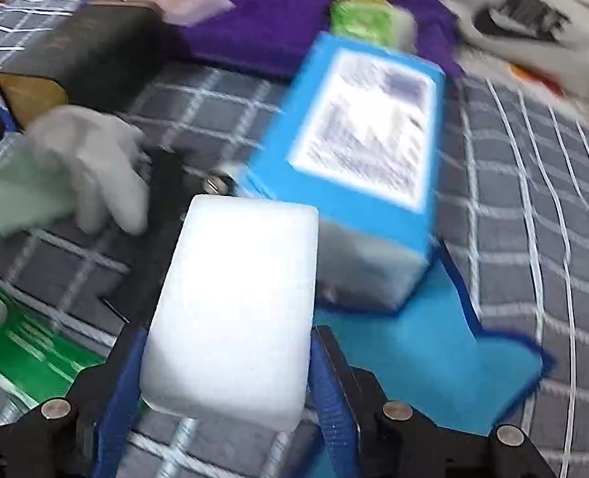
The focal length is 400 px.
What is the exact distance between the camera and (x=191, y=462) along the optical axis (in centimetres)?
15.0

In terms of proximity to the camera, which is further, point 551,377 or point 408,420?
point 551,377

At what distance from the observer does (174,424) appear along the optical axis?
0.522 feet

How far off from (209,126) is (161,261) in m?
0.117

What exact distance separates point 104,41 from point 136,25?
3.4 centimetres

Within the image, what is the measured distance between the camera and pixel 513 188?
0.837 ft

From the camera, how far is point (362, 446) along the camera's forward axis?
2.77 inches

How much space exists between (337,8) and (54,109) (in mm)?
238

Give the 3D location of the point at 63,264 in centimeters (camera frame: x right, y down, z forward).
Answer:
(-12.7, 1.5, 19.2)

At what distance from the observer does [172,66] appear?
300 millimetres

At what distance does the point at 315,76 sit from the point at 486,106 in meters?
0.191

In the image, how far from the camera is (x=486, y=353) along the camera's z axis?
0.188 m

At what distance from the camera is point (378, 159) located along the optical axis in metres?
0.182

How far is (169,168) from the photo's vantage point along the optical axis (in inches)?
8.75

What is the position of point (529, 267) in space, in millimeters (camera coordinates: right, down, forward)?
(148, 18, 216)

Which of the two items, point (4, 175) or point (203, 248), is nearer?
point (203, 248)

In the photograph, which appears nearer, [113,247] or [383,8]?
[113,247]

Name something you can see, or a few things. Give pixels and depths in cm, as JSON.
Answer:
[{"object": "white sponge block", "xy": [235, 304], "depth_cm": 11.5}]
